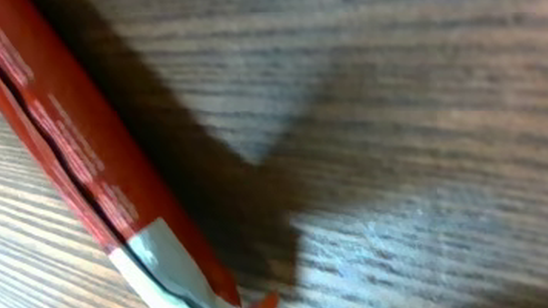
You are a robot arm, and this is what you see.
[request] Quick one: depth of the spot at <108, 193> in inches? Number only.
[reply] 3.4
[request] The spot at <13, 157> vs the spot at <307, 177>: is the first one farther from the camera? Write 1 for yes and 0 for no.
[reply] 1
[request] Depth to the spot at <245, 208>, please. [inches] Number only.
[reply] 3.6
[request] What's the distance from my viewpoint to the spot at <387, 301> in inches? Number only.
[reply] 3.3
